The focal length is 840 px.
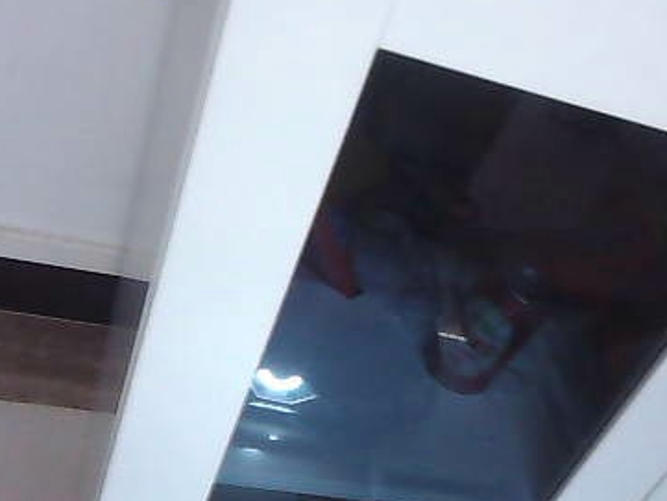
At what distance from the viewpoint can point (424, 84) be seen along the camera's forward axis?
41.1 centimetres

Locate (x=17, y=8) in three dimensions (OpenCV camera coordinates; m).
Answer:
(-0.378, -0.290, 1.032)

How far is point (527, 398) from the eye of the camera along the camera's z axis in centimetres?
57.8

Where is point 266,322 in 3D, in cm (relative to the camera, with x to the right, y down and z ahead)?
(-3.8, 4.2, 48.5)

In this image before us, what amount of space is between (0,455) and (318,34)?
3.027 ft

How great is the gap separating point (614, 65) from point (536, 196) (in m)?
0.088

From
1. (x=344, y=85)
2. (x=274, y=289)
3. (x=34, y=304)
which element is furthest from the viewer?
(x=34, y=304)

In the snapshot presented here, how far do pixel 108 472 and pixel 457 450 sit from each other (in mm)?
247

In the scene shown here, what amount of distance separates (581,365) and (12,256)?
946 millimetres

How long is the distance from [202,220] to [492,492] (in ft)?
1.123

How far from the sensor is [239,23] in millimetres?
375

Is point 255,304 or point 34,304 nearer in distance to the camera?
point 255,304

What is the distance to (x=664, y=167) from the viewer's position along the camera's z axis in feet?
1.491

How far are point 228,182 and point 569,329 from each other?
0.821ft

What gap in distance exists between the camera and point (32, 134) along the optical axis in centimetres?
113.8

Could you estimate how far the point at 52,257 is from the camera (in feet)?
4.140

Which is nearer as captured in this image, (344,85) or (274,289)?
(344,85)

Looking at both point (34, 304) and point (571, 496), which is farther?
point (34, 304)

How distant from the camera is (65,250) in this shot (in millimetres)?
1257

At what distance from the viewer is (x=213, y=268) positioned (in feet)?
1.502

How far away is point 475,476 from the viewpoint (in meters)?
0.628

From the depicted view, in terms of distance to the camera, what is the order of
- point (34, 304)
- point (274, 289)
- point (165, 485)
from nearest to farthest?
point (274, 289) < point (165, 485) < point (34, 304)

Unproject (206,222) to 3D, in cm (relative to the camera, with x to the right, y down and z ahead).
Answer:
(-6.6, -1.4, 43.9)
